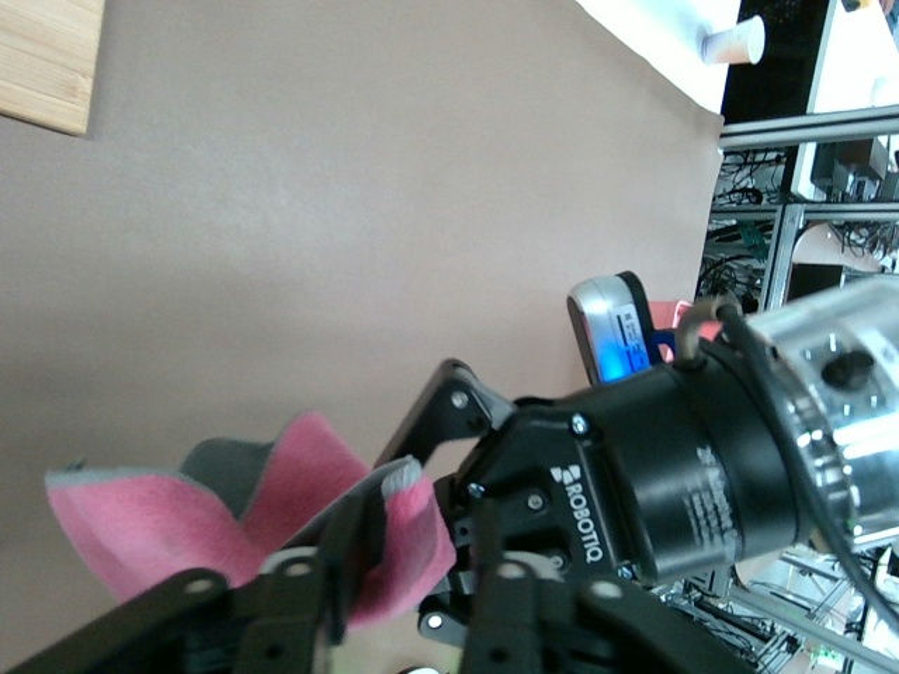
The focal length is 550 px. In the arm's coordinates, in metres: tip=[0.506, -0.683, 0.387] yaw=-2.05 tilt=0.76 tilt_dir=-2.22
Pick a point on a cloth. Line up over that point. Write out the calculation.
Cloth: at (239, 501)
Spot straight below the gripper: (419, 548)
Gap right in the image ≈ -0.031 m
Gap up in the image ≈ 0.005 m
Image right, in the arm's axes = (cos(yaw), sin(yaw)) = (cos(-2.05), sin(-2.05)) = (-0.461, -0.887)
Image up, in the arm's axes = (-sin(yaw), cos(yaw)) = (0.887, -0.461)
Move = gap right × image right + gap up × image up = -0.031 × (-0.461, -0.887) + 0.005 × (0.887, -0.461) = (0.019, 0.025) m
New position = tip + move = (0.506, -0.683) + (0.019, 0.025) = (0.525, -0.658) m
Length of the move = √(0.019² + 0.025²) = 0.031 m
Already lined up (within 0.02 m)? 0.031 ≥ 0.02, so no
